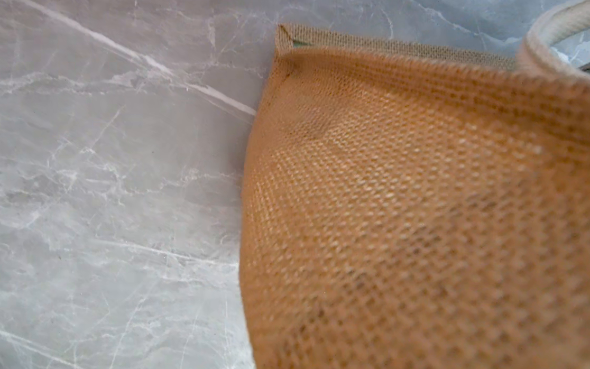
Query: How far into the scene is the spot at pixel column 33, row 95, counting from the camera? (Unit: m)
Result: 0.252 m.
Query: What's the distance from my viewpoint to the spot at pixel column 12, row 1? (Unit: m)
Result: 0.245 m.
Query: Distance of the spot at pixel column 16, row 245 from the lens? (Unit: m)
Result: 0.257 m.
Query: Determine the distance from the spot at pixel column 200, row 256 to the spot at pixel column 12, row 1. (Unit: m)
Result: 0.212 m.
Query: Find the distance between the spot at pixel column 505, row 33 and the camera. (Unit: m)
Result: 0.309 m.
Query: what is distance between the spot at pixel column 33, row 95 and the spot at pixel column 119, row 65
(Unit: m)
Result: 0.061 m.
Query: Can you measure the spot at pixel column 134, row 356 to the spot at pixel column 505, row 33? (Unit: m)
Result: 0.398 m.
